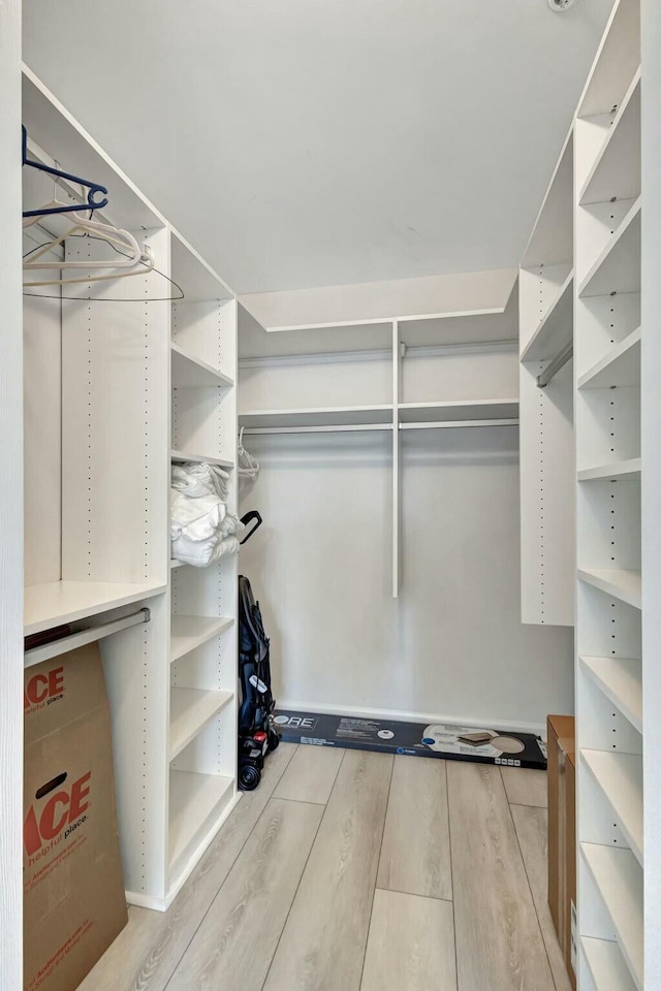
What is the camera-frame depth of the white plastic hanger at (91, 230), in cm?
107.9
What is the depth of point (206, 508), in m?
1.549
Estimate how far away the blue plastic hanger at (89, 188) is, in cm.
98.7
